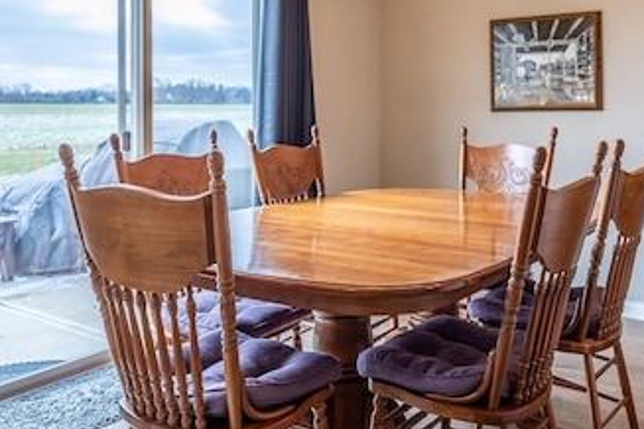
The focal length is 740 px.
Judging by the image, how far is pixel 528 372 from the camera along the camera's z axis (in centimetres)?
169

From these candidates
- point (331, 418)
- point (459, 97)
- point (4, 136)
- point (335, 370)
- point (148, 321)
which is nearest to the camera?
point (148, 321)

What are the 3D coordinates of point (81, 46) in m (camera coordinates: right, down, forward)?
(-1.01, -0.71, 3.21)

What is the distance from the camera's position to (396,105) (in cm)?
475

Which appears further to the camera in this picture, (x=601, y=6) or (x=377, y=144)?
(x=377, y=144)

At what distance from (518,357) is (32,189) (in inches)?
83.7

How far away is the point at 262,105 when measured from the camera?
386cm

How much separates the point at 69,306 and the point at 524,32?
2785mm

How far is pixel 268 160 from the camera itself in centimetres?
311

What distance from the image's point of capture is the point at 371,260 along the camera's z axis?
1.75 metres

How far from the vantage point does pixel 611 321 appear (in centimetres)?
224

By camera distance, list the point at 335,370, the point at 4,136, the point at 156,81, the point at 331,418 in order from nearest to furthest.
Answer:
the point at 335,370 → the point at 331,418 → the point at 4,136 → the point at 156,81

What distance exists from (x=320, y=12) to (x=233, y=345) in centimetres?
317

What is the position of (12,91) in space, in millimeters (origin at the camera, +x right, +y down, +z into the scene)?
(-1193, -477, 2957)

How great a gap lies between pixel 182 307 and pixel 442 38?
279 centimetres

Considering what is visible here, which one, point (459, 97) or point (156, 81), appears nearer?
point (156, 81)

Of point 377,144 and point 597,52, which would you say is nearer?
point 597,52

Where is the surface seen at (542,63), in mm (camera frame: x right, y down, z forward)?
(1243, -847, 4068)

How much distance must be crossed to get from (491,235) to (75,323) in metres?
2.07

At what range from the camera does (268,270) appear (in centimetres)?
165

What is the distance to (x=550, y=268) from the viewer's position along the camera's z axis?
1.63 metres

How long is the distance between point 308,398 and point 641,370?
2.01 metres

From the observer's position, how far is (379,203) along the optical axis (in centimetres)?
283
